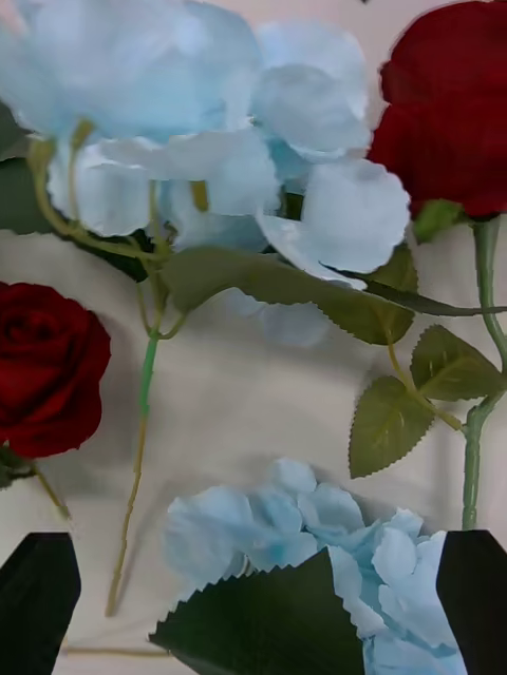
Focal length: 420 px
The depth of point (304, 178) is 0.11 m.
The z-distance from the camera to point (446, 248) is 0.17 m.
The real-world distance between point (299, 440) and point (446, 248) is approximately 0.11 m.
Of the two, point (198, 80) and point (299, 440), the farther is point (299, 440).
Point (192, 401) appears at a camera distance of 0.22 m.
